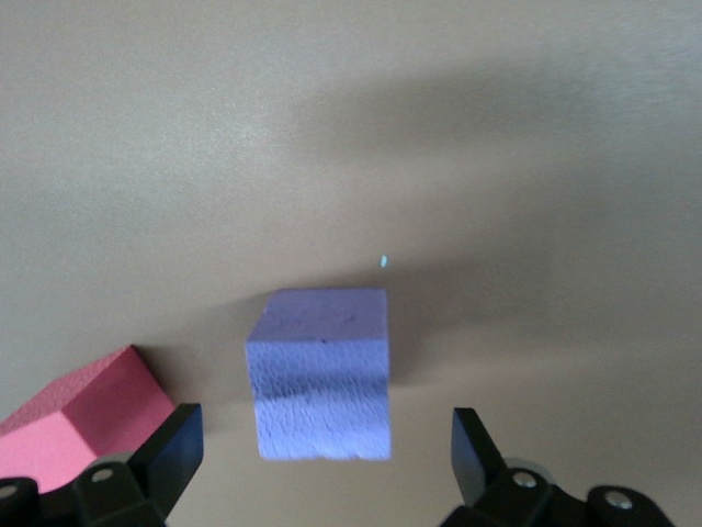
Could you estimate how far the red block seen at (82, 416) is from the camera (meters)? 0.191 meters
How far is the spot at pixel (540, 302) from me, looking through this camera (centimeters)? 22.3 centimeters
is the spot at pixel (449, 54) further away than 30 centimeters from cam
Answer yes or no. No
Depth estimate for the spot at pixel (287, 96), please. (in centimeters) 19.6 centimeters
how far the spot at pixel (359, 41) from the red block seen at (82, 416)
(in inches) 8.3 inches
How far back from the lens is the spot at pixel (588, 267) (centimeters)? 21.6 centimeters
